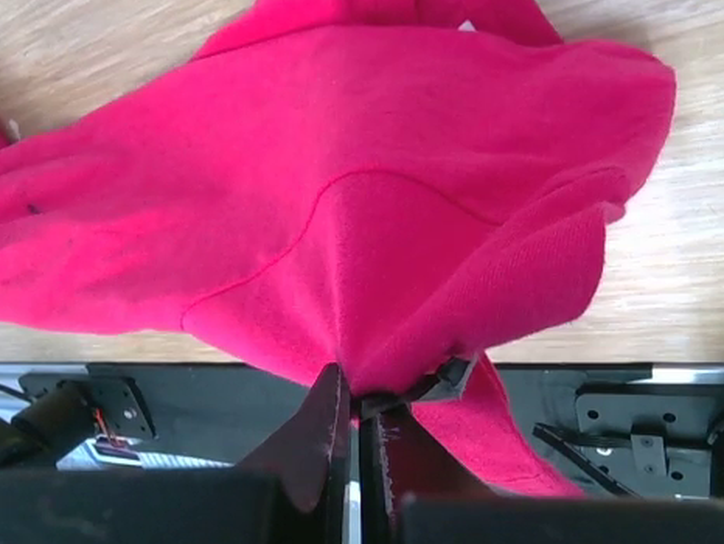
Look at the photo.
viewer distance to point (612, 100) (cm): 25
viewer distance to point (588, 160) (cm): 25
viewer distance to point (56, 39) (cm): 43
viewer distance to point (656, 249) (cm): 30
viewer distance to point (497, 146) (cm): 26
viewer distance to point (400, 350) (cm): 13
